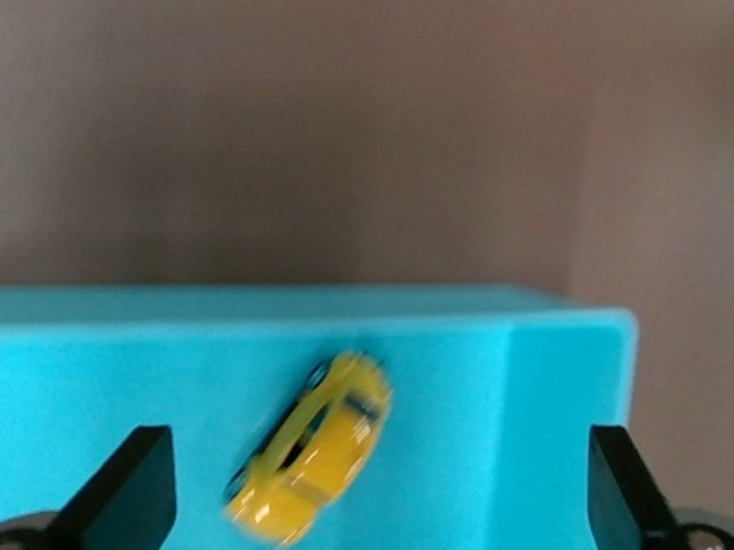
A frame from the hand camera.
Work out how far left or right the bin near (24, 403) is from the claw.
left by 18.0 centimetres
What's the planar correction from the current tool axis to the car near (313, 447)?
left by 4.6 centimetres / down by 8.8 centimetres
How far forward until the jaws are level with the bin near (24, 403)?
16.0 centimetres
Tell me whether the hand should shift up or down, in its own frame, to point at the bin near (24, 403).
down
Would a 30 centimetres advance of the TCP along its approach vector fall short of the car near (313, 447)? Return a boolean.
false
